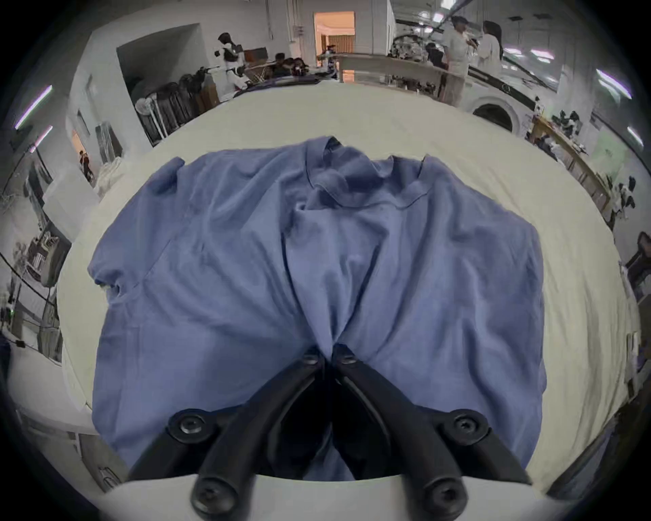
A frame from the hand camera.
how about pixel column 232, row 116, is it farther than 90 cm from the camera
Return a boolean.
False

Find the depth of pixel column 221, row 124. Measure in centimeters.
34.4 cm

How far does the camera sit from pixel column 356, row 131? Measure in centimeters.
26.5 cm

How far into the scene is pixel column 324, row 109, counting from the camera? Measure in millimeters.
332 mm

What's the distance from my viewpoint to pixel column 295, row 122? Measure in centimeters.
29.4 cm

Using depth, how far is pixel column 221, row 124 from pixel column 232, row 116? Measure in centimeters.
4.6 cm

